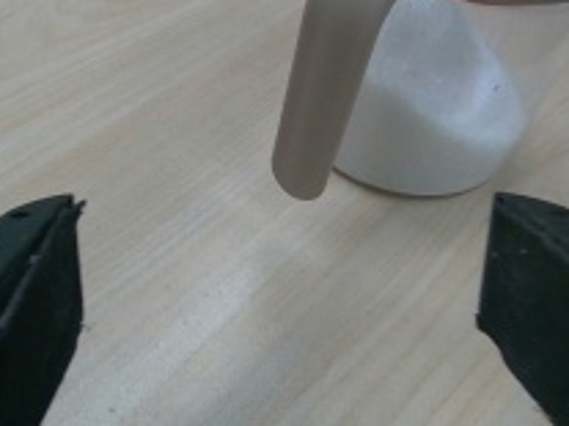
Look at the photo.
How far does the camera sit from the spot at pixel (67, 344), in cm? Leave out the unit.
9.0
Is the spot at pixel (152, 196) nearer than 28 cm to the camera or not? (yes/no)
Yes
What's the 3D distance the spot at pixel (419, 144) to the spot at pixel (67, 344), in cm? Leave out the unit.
12.9
